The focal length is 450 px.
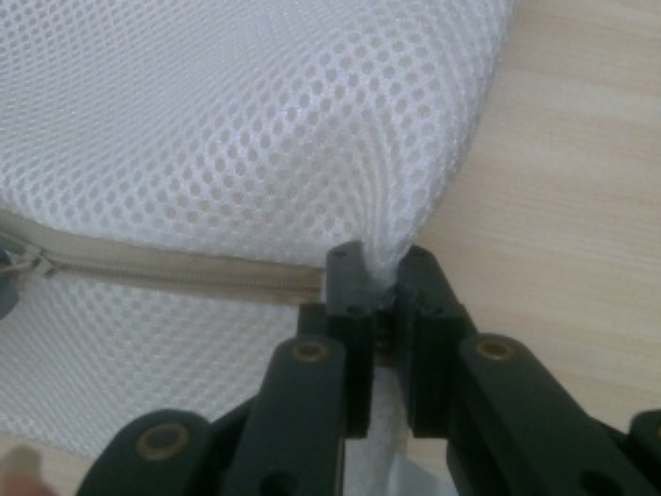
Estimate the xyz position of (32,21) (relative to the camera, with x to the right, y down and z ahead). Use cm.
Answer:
(-10.9, -8.3, 16.4)

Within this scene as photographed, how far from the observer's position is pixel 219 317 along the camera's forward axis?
0.408 ft

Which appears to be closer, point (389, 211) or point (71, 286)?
point (389, 211)

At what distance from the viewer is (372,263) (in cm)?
9.9

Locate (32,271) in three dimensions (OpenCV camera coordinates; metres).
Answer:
(-0.082, 0.007, 0.124)

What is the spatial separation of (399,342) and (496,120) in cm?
10.6

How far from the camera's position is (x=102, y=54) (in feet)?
0.50

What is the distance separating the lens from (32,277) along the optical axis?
126mm

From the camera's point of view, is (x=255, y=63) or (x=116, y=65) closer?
(x=255, y=63)

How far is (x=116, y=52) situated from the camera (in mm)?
153

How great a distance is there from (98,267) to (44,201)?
22 millimetres

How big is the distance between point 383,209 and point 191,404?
89 mm

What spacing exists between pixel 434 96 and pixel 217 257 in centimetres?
6.4

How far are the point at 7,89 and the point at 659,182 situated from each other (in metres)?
0.23

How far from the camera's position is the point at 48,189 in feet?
0.39

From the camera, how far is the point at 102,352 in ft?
0.44

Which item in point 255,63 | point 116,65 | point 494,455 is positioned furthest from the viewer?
point 116,65

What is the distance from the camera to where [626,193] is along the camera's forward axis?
157 mm

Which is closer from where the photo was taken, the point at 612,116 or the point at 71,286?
the point at 71,286

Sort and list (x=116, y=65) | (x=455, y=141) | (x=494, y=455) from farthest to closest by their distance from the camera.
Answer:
(x=116, y=65) → (x=455, y=141) → (x=494, y=455)

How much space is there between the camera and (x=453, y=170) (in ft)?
0.32

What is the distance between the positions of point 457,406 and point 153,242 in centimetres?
8.1

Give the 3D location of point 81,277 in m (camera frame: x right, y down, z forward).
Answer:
(-0.068, 0.008, 0.123)
